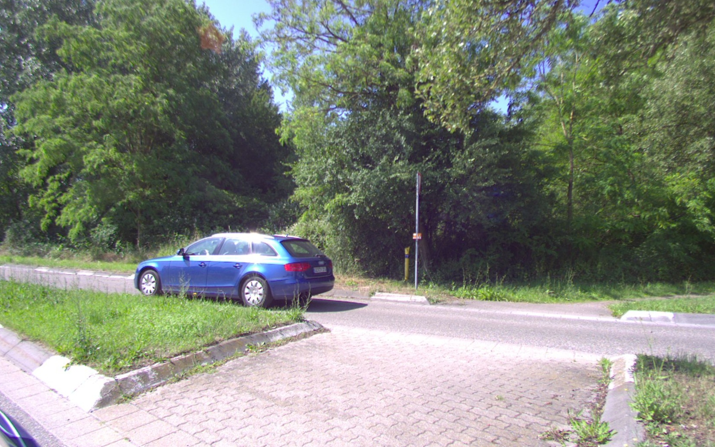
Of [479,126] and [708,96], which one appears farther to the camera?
[479,126]

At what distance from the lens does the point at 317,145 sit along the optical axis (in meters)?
13.9

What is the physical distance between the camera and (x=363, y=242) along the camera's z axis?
15.3 meters

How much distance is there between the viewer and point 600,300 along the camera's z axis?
10.5 metres

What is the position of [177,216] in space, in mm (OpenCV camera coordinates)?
(-9004, -358, 21711)

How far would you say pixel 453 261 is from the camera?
16059mm

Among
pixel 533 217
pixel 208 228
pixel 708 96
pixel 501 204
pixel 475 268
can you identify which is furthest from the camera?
pixel 208 228

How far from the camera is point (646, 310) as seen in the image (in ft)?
25.9

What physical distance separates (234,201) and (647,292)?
1811cm

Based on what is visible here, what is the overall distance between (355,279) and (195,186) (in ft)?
54.2

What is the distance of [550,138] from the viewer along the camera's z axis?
19.1m

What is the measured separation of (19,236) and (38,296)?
24.6m

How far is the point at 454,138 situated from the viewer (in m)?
12.0

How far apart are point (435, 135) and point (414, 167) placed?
4.68 ft

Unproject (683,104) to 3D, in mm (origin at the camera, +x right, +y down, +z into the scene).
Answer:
(7136, -2539, 9409)

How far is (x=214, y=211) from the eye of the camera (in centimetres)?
2114

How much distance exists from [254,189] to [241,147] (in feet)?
21.1

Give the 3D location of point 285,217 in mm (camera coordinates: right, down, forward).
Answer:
(-3599, -302, 21619)

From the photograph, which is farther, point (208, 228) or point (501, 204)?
point (208, 228)

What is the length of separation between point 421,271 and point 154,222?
1721 centimetres

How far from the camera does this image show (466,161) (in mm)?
11421

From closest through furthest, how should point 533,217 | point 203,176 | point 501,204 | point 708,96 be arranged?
point 708,96 → point 533,217 → point 501,204 → point 203,176

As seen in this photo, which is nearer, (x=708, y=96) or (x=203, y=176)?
(x=708, y=96)
